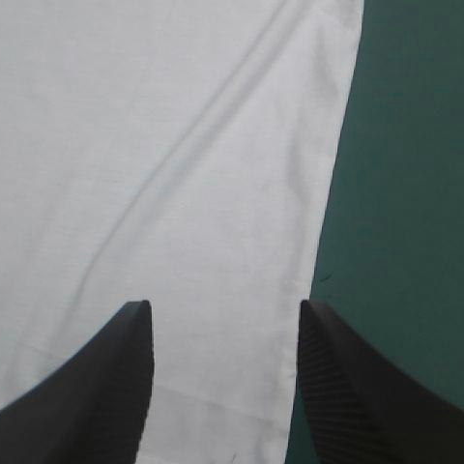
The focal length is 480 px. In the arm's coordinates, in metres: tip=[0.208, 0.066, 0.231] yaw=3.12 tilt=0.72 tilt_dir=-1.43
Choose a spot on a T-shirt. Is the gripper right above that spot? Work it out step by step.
T-shirt: pixel (102, 145)
Where the gripper would land: (255, 362)
Error right in the picture ≈ -0.098 m
Error up in the picture ≈ 0.135 m
Picture right, in the arm's axes = (cos(yaw), sin(yaw)) = (cos(3.12), sin(3.12)) = (-1.000, 0.022)
Picture up, in the arm's axes = (-sin(yaw), cos(yaw)) = (-0.022, -1.000)
Move = error right × picture right + error up × picture up = -0.098 × (-1.000, 0.022) + 0.135 × (-0.022, -1.000) = (0.095, -0.137) m
Goal = tip + move = (0.208, 0.066) + (0.095, -0.137) = (0.303, -0.071) m
Distance to move = √(0.095² + (-0.137)²) = 0.167 m
Lined up (within 0.02 m)? 0.167 ≥ 0.02, so no
